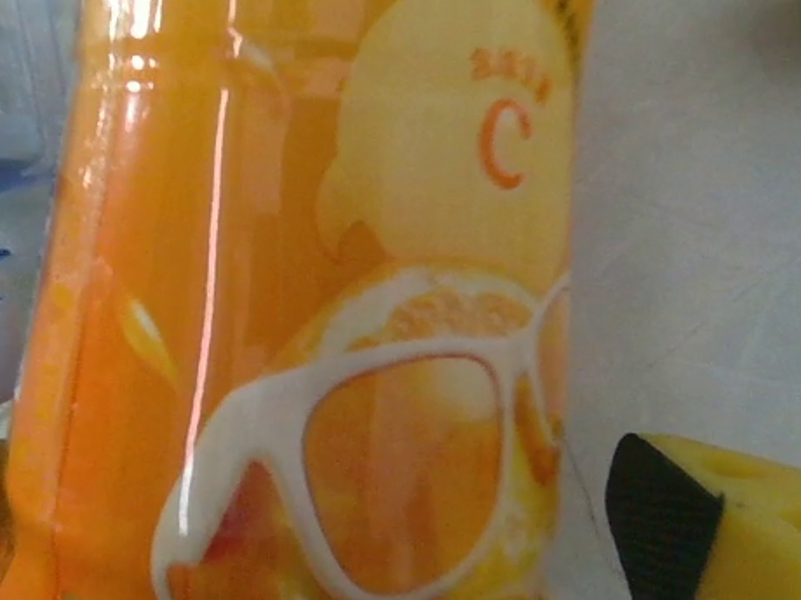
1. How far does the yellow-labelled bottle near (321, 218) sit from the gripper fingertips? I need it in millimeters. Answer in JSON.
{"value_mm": 53}
